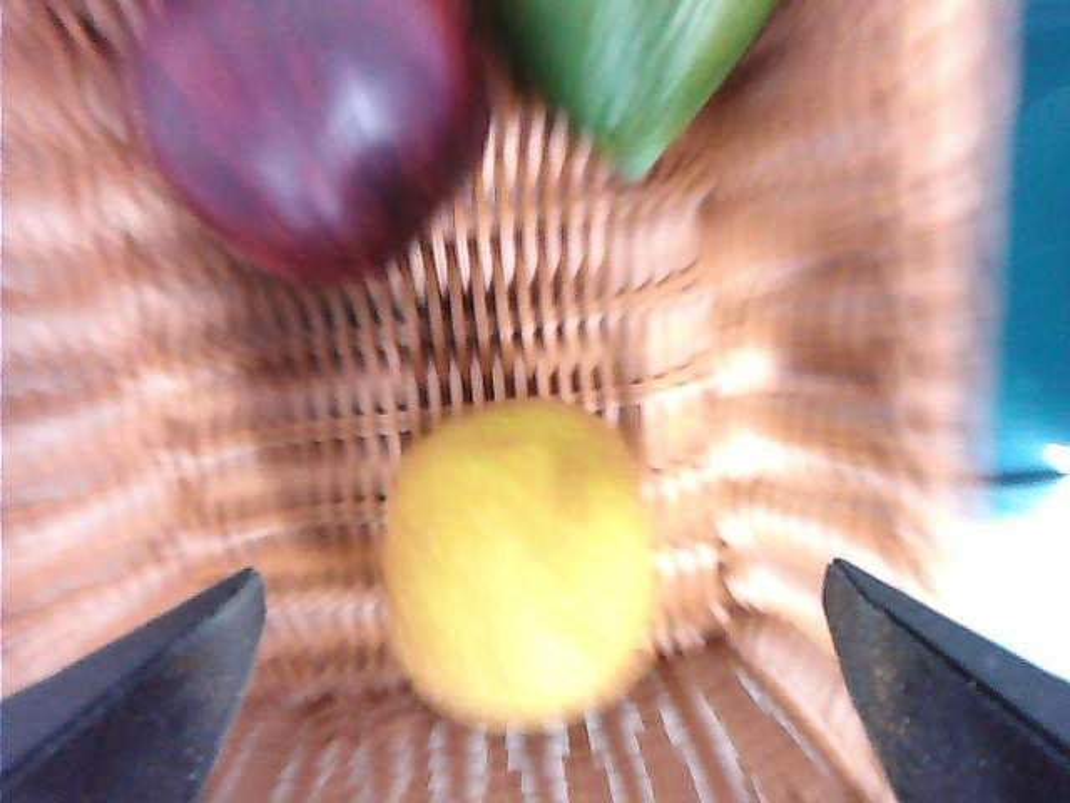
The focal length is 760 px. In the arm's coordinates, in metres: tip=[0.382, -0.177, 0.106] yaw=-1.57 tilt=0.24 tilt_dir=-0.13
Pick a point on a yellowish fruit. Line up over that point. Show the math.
Yellowish fruit: pixel (520, 561)
Where the gripper would land: (550, 551)
Offset right in the image ≈ -0.006 m
Offset up in the image ≈ -0.001 m
Image right, in the arm's axes = (cos(yaw), sin(yaw)) = (cos(-1.57), sin(-1.57)) = (0.001, -1.000)
Image up, in the arm's axes = (-sin(yaw), cos(yaw)) = (1.000, 0.001)
Move = offset right × image right + offset up × image up = -0.006 × (0.001, -1.000) + (-0.001) × (1.000, 0.001) = (-0.001, 0.006) m
Goal = tip + move = (0.382, -0.177) + (-0.001, 0.006) = (0.381, -0.171) m
Distance to move = √((-0.001)² + 0.006²) = 0.006 m
Lined up before the move (within 0.02 m)? 0.006 < 0.02, so yes
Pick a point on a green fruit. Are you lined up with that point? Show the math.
Green fruit: pixel (627, 57)
Where the gripper would land: (550, 551)
Offset right in the image ≈ 0.013 m
Offset up in the image ≈ 0.085 m
Image right, in the arm's axes = (cos(yaw), sin(yaw)) = (cos(-1.57), sin(-1.57)) = (0.001, -1.000)
Image up, in the arm's axes = (-sin(yaw), cos(yaw)) = (1.000, 0.001)
Move = offset right × image right + offset up × image up = 0.013 × (0.001, -1.000) + 0.085 × (1.000, 0.001) = (0.085, -0.013) m
Goal = tip + move = (0.382, -0.177) + (0.085, -0.013) = (0.467, -0.190) m
Distance to move = √(0.085² + (-0.013)²) = 0.086 m
Lined up (within 0.02 m)? 0.086 ≥ 0.02, so no
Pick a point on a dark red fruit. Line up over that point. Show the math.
Dark red fruit: pixel (310, 126)
Where the gripper would land: (550, 551)
Offset right in the image ≈ -0.036 m
Offset up in the image ≈ 0.072 m
Image right, in the arm's axes = (cos(yaw), sin(yaw)) = (cos(-1.57), sin(-1.57)) = (0.001, -1.000)
Image up, in the arm's axes = (-sin(yaw), cos(yaw)) = (1.000, 0.001)
Move = offset right × image right + offset up × image up = -0.036 × (0.001, -1.000) + 0.072 × (1.000, 0.001) = (0.072, 0.036) m
Goal = tip + move = (0.382, -0.177) + (0.072, 0.036) = (0.454, -0.141) m
Distance to move = √(0.072² + 0.036²) = 0.080 m
Lined up before the move (within 0.02 m)? 0.080 ≥ 0.02, so no
